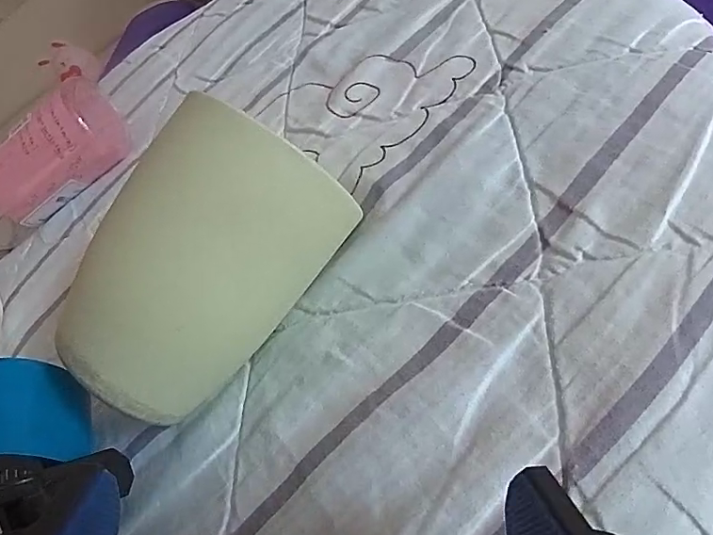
[request] Not the length, the width: how wide is the pale green cup located at (223, 223) in millimetres? Answer in JSON.
[reply] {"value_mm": 72}
[request] So how far away from us is the pale green cup located at (223, 223) in this picture in millimetres? Answer in JSON.
[reply] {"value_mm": 176}
